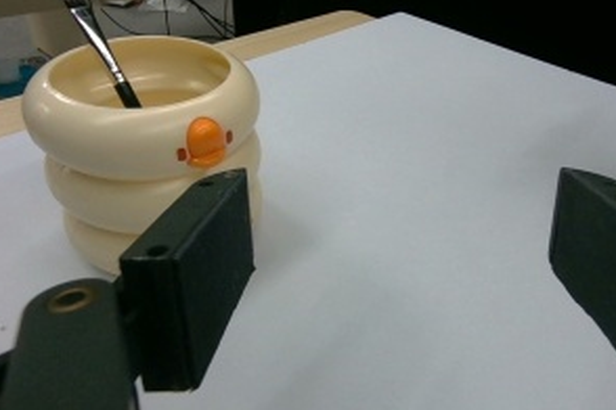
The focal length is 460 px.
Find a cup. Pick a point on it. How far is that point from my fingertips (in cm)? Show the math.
Where the fingertips would meet: pixel (405, 195), depth ≈ 11.4 cm
Cup: pixel (141, 149), depth ≈ 18.3 cm
Forward = object depth - fingertip depth = 18.3 - 11.4 = 6.9 cm
Right of the fingertips ≈ -10.1 cm
Down from the fingertips ≈ -1.4 cm
Total distance = √(forward² + right² + down²) = √(6.9² + (-10.1)² + (-1.4)²) = 12.3 cm
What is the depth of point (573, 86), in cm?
50.0
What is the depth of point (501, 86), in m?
0.48
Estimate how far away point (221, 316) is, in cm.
8.2
